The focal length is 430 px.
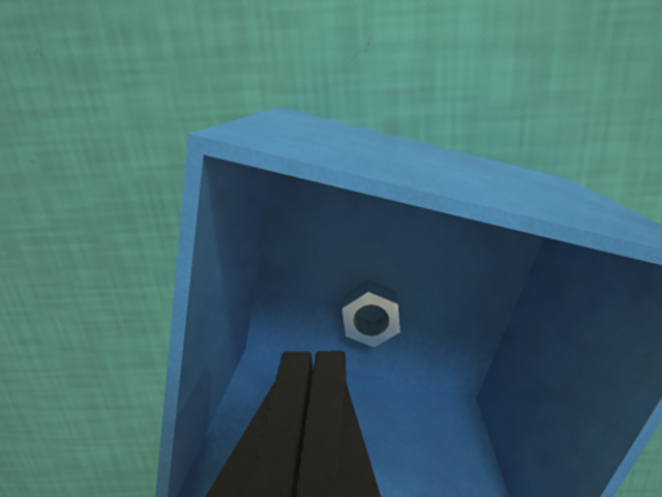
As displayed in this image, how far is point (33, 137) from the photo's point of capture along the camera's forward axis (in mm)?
151

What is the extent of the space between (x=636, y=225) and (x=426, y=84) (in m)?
0.074

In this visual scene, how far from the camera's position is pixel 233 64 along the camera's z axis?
5.37 inches

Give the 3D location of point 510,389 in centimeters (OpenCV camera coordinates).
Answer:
(6.1, 4.8, 14.3)

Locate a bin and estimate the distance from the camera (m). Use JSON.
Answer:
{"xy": [478, 310], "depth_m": 0.156}

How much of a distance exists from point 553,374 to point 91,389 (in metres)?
0.179

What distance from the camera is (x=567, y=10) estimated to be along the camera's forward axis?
0.400 feet

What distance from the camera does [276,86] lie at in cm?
13.7

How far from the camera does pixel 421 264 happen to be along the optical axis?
0.497ft

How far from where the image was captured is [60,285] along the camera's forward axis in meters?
0.171

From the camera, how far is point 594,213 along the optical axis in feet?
0.289

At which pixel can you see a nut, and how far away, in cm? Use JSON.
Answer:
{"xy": [366, 327], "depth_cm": 15.7}

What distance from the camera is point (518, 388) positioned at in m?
0.138

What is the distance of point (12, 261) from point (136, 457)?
0.099 metres

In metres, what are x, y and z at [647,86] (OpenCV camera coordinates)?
(0.098, -0.050, 0.127)
